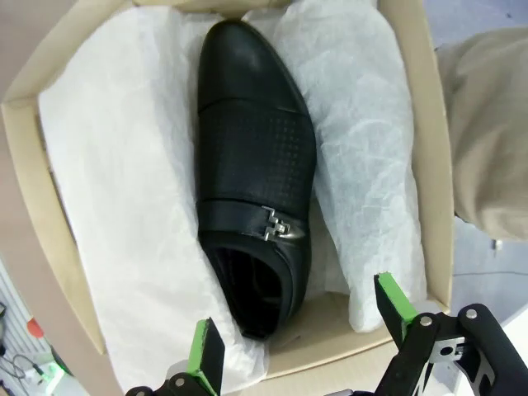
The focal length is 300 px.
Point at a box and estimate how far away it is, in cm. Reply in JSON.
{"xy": [331, 352], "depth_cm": 24.8}
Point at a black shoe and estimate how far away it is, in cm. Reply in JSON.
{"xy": [257, 139], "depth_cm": 20.7}
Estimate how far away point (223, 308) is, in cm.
22.7
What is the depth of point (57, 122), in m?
0.237
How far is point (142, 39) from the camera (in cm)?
17.0
